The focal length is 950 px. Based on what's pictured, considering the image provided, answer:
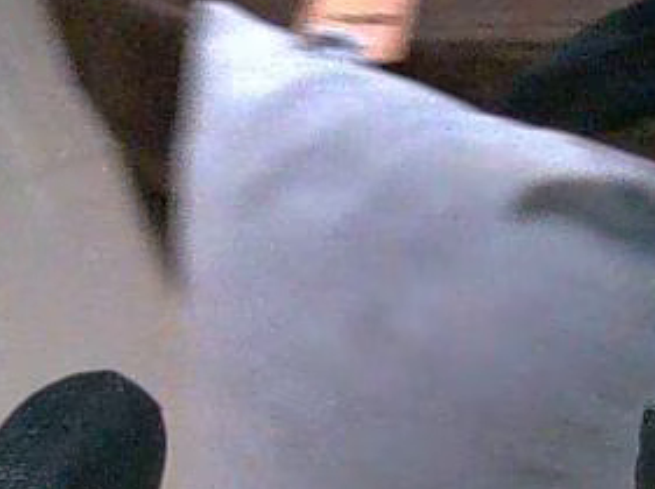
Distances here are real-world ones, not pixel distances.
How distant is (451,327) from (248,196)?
0.337 feet

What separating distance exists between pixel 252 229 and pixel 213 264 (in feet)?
0.11

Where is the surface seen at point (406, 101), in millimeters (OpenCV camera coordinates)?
(30, -52, 360)

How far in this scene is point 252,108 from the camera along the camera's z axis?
15.75 inches

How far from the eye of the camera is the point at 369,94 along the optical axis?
1.221 feet

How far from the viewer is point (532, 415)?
33.9cm

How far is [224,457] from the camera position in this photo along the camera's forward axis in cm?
44.5

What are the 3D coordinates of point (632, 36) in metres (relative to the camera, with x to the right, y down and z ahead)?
(0.081, -0.055, 0.259)

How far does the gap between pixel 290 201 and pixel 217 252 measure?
0.05 m

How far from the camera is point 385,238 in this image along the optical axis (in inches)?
13.70

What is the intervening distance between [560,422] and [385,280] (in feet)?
0.27

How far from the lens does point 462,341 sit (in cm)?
33.8

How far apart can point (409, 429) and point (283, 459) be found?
74mm

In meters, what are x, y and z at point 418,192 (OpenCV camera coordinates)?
(0.033, -0.018, 0.341)

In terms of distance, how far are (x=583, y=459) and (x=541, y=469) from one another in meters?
0.02

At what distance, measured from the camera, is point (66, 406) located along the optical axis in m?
0.09

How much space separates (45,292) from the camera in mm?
858

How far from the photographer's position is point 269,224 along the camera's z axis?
0.38 metres
